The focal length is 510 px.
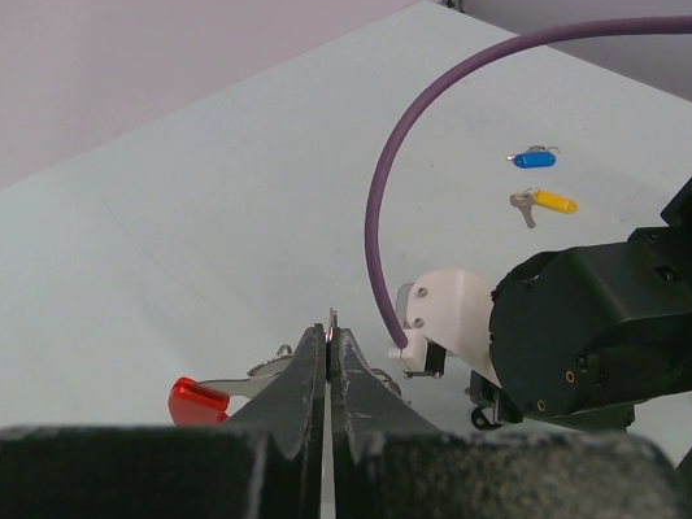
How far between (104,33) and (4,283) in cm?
31.8

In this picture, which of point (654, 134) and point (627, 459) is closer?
point (627, 459)

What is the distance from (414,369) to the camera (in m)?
0.284

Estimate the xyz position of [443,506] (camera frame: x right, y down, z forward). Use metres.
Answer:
(0.006, 0.015, 0.031)

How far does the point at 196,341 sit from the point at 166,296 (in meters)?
0.068

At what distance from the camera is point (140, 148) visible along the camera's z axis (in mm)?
671

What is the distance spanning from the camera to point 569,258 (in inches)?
7.78

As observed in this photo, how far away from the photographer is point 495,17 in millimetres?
934

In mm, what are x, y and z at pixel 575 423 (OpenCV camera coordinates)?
(119, 85, 261)

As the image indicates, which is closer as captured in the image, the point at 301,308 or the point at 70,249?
the point at 301,308

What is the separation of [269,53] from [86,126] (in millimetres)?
291

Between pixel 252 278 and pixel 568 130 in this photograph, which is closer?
pixel 252 278

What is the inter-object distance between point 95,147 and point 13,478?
0.737m

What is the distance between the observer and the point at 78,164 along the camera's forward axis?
65.5cm

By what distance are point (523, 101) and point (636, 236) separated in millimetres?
547

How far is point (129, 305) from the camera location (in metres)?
0.501

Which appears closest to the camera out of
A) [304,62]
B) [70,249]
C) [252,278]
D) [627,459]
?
[627,459]

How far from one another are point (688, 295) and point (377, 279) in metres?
0.132

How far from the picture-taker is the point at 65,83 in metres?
0.612

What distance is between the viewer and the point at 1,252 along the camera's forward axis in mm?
556

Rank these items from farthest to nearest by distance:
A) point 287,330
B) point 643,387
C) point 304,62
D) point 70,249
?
1. point 304,62
2. point 70,249
3. point 287,330
4. point 643,387

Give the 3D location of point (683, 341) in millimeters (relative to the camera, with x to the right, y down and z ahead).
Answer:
(130, 32, 196)

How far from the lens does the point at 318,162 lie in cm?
63.4
